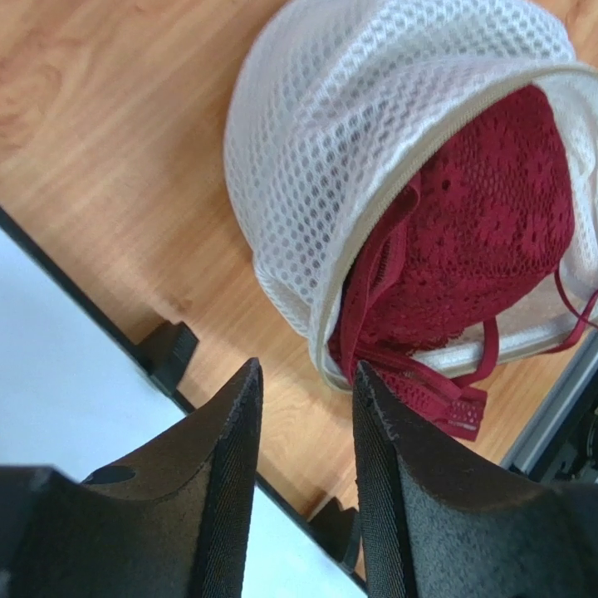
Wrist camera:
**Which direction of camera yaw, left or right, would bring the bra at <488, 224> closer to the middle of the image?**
right

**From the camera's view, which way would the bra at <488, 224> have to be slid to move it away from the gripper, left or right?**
right

